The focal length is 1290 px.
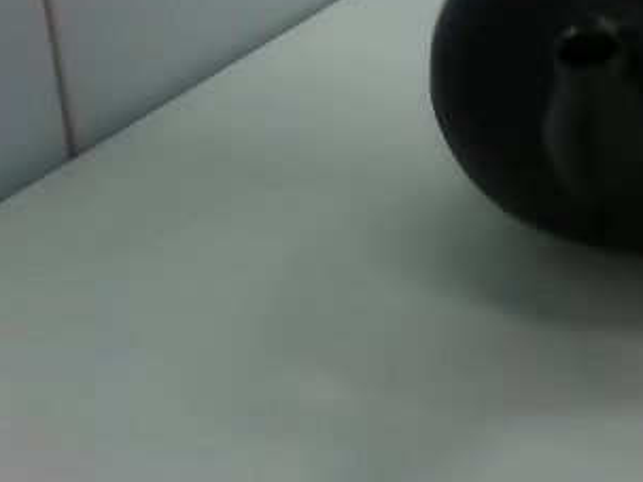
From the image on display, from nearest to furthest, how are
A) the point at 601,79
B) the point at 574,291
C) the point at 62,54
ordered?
the point at 601,79, the point at 574,291, the point at 62,54

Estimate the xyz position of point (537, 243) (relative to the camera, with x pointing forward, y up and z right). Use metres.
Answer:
(0.418, -0.001, 0.068)

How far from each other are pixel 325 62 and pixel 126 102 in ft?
0.314

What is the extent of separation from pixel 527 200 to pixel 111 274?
5.48 inches

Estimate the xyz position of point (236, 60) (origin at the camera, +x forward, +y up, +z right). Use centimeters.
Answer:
(59.0, 8.3, -3.9)

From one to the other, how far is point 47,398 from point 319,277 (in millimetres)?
97

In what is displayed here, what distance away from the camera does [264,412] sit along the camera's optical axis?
347mm

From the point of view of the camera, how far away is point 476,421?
338 mm

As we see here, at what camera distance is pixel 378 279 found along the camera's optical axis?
40.5 cm

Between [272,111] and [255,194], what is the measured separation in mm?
76

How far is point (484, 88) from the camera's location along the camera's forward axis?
0.357 meters

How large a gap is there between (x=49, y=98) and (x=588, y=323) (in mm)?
230

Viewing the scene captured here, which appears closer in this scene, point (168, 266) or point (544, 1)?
point (544, 1)

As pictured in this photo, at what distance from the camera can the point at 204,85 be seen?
56.3 centimetres

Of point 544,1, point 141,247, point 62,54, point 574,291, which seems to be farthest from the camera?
point 62,54

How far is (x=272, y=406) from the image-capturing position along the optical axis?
0.349 m

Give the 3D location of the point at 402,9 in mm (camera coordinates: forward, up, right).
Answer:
(631, 112, 39)

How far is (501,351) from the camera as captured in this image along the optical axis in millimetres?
366

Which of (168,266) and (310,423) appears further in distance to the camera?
(168,266)

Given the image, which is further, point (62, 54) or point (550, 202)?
point (62, 54)

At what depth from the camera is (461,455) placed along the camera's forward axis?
12.84 inches

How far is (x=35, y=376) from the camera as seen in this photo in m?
0.370

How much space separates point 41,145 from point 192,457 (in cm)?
20.4
